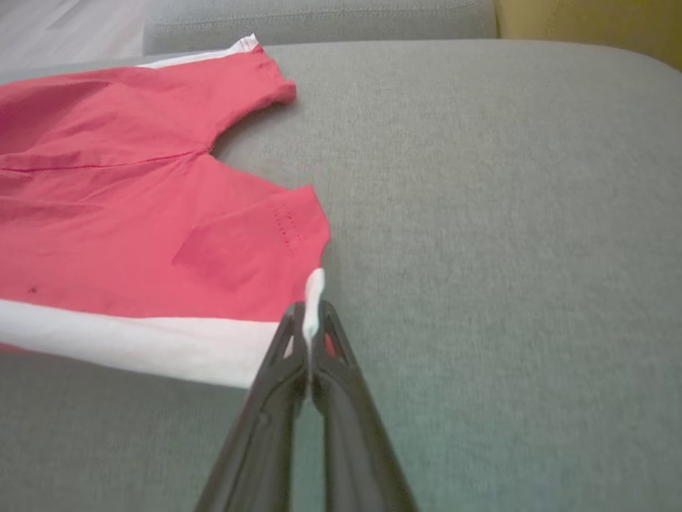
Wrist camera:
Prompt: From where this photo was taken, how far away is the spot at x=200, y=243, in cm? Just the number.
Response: 17.1

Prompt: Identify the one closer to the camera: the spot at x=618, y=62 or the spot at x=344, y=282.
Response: spot at x=344, y=282

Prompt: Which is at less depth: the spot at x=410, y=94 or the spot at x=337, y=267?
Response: spot at x=337, y=267

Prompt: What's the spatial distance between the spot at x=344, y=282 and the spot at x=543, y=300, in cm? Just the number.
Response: 10.8

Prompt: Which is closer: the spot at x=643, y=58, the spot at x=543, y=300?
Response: spot at x=543, y=300

